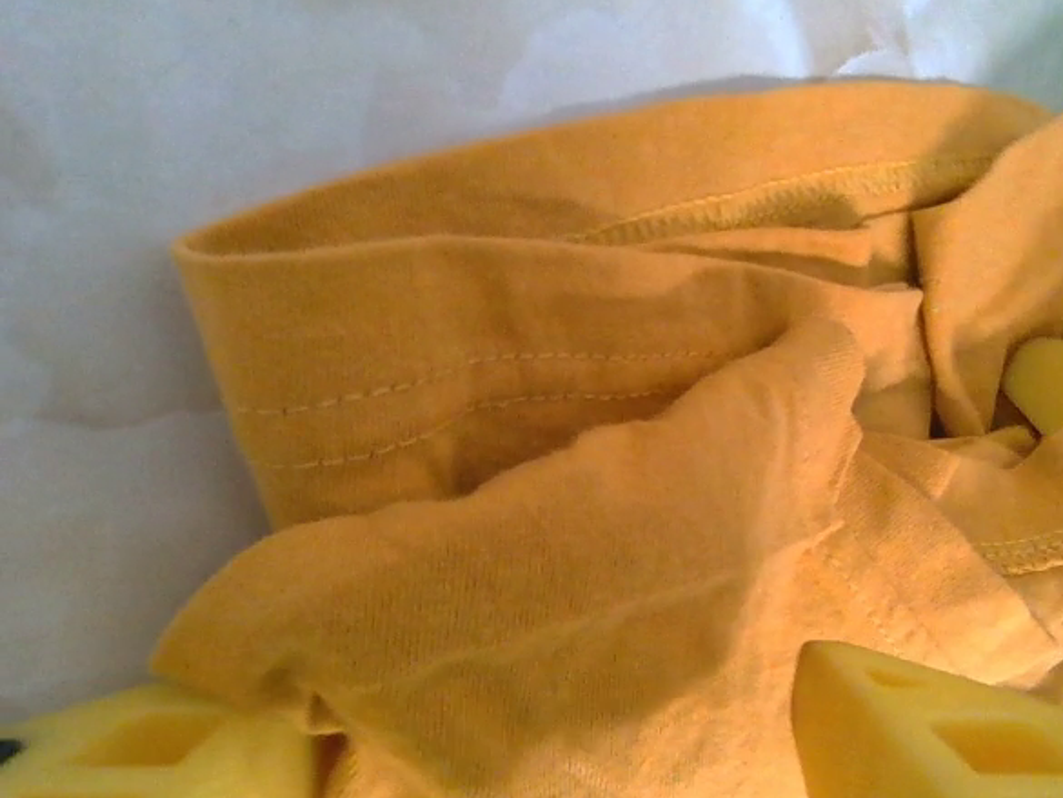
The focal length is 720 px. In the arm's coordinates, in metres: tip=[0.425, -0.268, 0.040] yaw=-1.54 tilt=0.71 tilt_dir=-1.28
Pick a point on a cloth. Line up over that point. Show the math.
Cloth: at (620, 408)
Where the gripper would land: (575, 674)
Error right in the image ≈ 0.015 m
Error up in the image ≈ 0.032 m
Image right, in the arm's axes = (cos(yaw), sin(yaw)) = (cos(-1.54), sin(-1.54)) = (0.031, -1.000)
Image up, in the arm's axes = (-sin(yaw), cos(yaw)) = (1.000, 0.031)
Move = error right · image right + error up · image up = 0.015 · (0.031, -1.000) + 0.032 · (1.000, 0.031) = (0.032, -0.014) m
Target = tip + move = (0.425, -0.268) + (0.032, -0.014) = (0.457, -0.282) m
Distance to move = √(0.032² + (-0.014)²) = 0.035 m
Lined up to begin with (within 0.02 m)? 0.035 ≥ 0.02, so no
